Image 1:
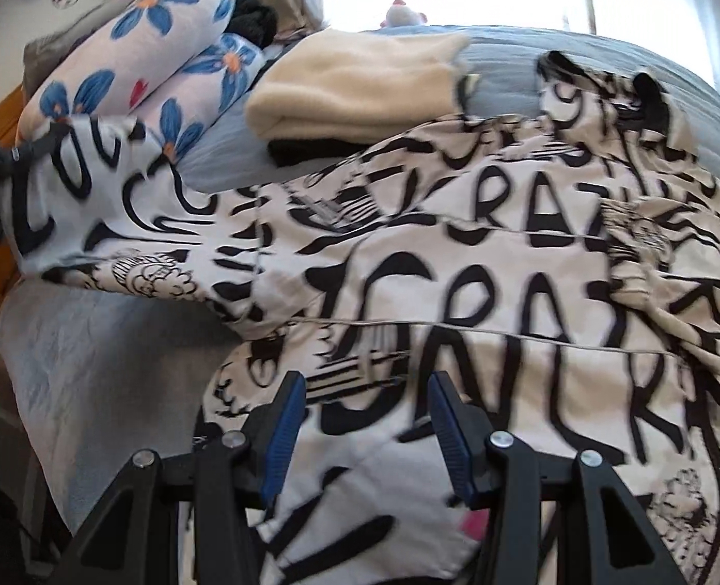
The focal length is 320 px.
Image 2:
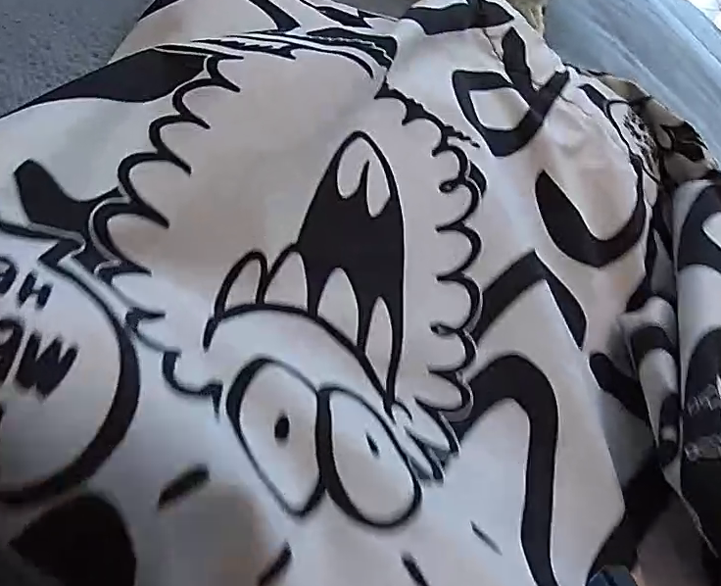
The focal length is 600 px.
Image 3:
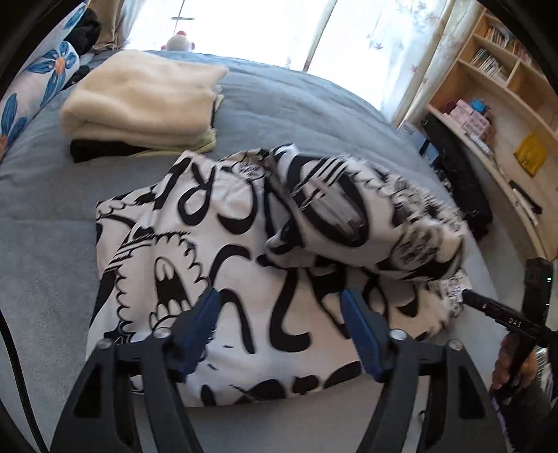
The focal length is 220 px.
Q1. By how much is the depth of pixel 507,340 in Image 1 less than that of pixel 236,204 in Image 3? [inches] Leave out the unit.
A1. 3.1

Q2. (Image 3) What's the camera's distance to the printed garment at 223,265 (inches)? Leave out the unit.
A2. 8.1

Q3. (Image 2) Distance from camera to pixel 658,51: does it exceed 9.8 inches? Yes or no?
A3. Yes.

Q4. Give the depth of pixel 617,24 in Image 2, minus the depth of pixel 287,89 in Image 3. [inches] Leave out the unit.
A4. -4.1

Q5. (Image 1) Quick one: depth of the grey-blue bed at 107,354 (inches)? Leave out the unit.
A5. 10.3

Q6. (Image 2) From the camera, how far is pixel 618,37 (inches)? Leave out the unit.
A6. 18.9

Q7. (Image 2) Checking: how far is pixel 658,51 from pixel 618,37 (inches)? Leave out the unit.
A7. 3.5

